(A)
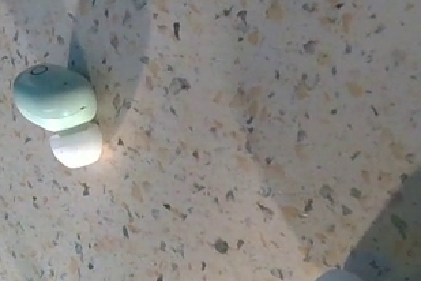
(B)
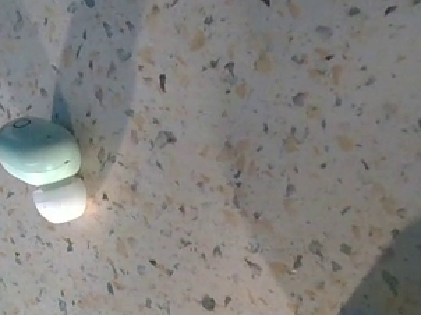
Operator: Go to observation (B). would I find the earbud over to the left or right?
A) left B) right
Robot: A
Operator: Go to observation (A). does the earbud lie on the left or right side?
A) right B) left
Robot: B
